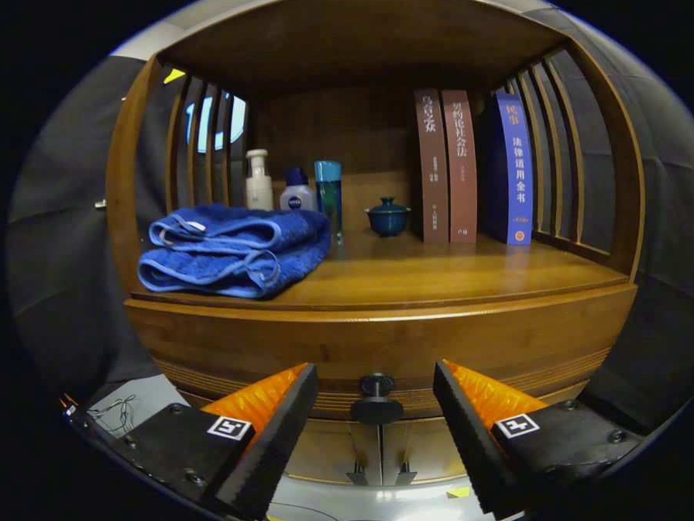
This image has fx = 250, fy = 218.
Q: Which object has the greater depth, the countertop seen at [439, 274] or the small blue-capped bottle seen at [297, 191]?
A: The small blue-capped bottle
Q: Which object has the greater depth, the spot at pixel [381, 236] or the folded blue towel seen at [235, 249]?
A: The spot at pixel [381, 236]
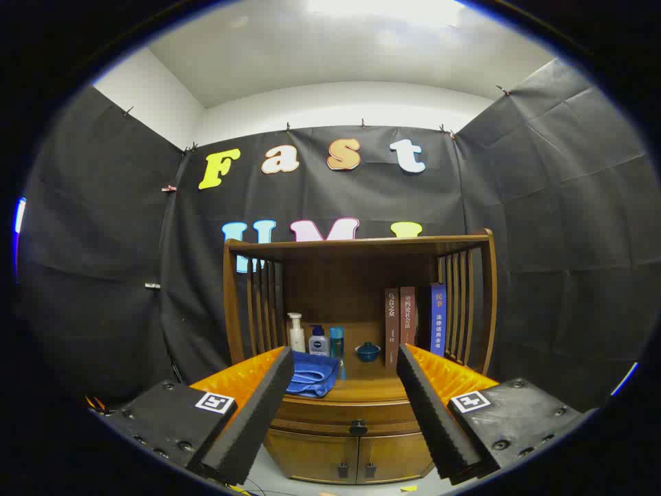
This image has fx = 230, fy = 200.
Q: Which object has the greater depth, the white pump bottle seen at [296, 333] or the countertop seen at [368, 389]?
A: The white pump bottle
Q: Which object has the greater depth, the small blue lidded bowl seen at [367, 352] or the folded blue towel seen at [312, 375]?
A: The small blue lidded bowl
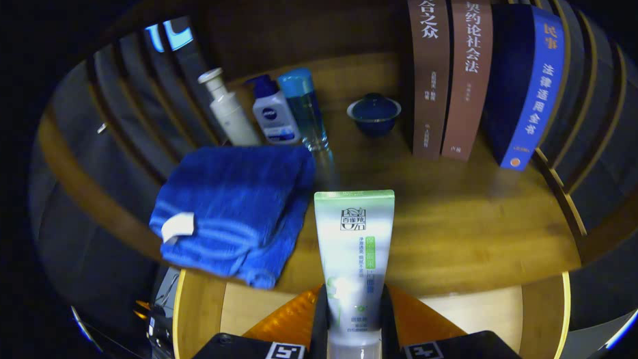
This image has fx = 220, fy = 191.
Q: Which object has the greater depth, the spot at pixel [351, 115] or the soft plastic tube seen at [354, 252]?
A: The spot at pixel [351, 115]
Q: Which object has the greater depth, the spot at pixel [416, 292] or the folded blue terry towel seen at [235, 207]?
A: The folded blue terry towel seen at [235, 207]
